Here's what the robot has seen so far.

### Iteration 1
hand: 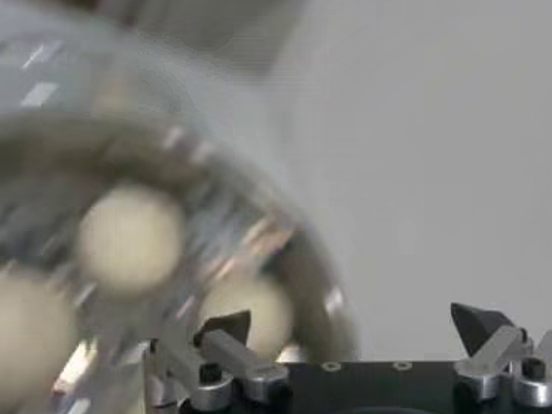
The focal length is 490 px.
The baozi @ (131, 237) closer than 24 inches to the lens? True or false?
true
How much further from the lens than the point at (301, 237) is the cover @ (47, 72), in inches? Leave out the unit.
10.2
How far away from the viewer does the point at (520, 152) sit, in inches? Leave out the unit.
19.6
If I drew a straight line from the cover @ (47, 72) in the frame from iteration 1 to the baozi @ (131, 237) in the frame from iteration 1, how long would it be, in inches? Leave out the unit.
16.2

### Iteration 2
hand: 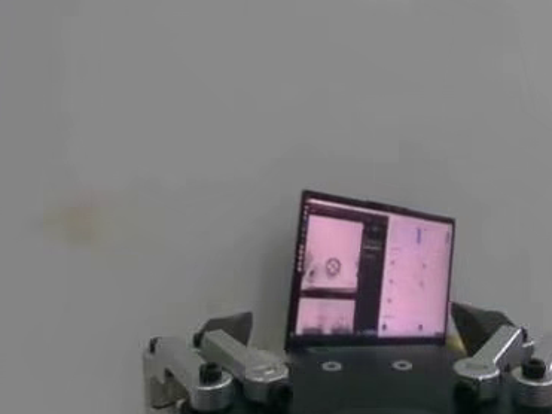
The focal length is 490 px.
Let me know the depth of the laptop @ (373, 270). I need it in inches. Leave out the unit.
33.2

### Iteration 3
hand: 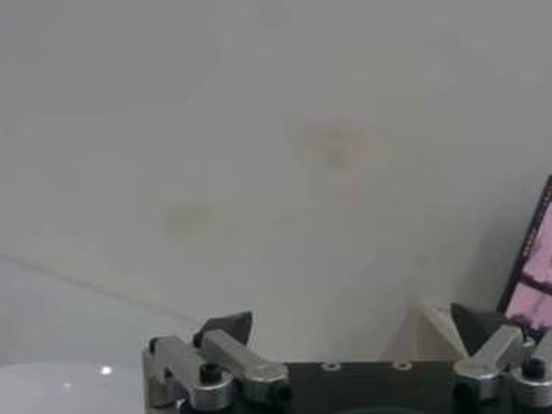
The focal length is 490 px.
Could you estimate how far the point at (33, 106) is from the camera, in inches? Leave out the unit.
27.1
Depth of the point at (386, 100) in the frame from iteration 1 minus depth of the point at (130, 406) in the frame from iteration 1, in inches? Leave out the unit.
13.5
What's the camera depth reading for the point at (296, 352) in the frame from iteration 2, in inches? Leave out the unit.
29.6
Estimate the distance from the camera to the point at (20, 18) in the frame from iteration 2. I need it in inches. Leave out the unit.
27.1
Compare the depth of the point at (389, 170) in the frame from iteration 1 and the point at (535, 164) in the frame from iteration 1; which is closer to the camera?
point at (535, 164) in the frame from iteration 1
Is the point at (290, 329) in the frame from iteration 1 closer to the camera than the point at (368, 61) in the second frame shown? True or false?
true
